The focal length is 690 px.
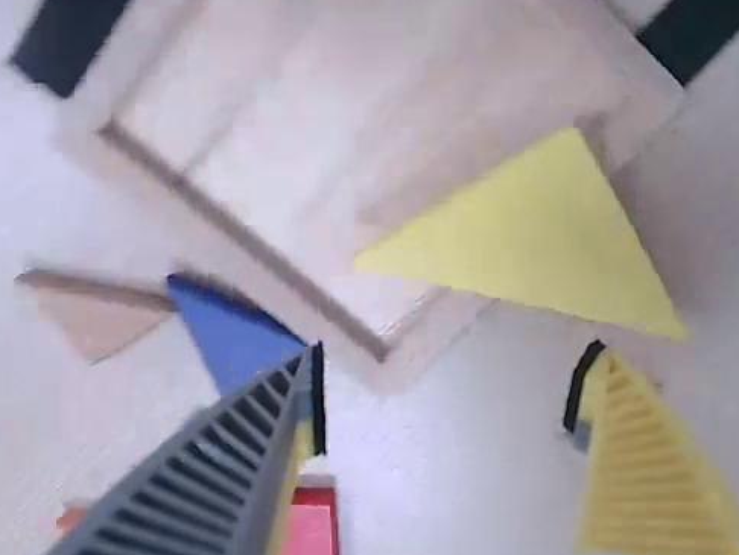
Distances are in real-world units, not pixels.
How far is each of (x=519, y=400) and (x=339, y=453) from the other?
61 millimetres

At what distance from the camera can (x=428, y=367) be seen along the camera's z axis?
21.7 centimetres

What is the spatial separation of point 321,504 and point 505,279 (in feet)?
0.33

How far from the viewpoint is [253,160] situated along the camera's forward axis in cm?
19.1

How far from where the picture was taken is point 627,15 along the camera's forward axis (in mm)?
175

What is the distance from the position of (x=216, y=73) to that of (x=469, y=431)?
134 millimetres

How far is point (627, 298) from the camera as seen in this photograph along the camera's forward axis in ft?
0.63

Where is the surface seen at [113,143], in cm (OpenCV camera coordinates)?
(-7.0, -3.7, 18.8)

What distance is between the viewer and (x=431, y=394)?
8.71 inches

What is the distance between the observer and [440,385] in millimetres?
220

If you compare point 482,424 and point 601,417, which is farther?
point 482,424

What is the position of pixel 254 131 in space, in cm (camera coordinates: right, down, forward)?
(-3.1, -4.0, 18.8)

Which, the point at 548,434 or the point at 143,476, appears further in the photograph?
the point at 548,434

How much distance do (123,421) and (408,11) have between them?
156mm

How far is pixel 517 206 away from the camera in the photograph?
0.19m

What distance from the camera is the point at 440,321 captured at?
20.4 centimetres

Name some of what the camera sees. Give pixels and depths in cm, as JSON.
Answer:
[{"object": "large yellow triangle", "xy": [531, 236], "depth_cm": 18.8}, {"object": "square wooden tray", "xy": [348, 76], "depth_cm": 18.1}]
